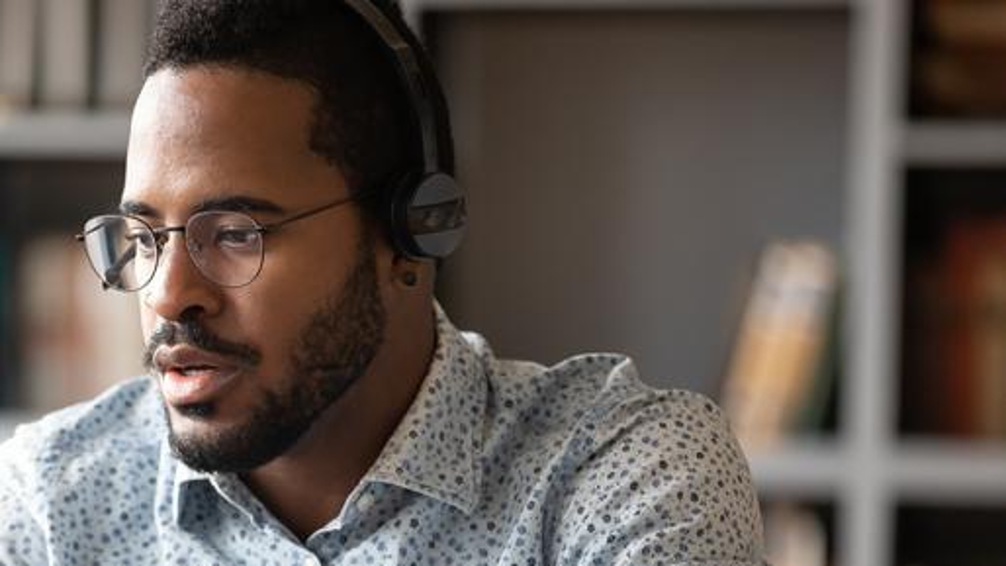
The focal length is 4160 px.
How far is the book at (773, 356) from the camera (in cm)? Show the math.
Edges: (785, 239), (769, 446)
Physical size ≈ 27.1 cm
Apparent size = sqrt((785 - 769)^2 + (446 - 239)^2) = 208 px
Depth = focal length * physical size / apparent size = 4160 * 27.1 / 208 = 542.0 cm
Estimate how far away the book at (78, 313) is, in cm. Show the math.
Edges: (68, 235), (68, 405)
Physical size ≈ 23.8 cm
Apparent size = 405 - 235 = 170 px
Depth = focal length * physical size / apparent size = 4160 * 23.8 / 170 = 582.4 cm
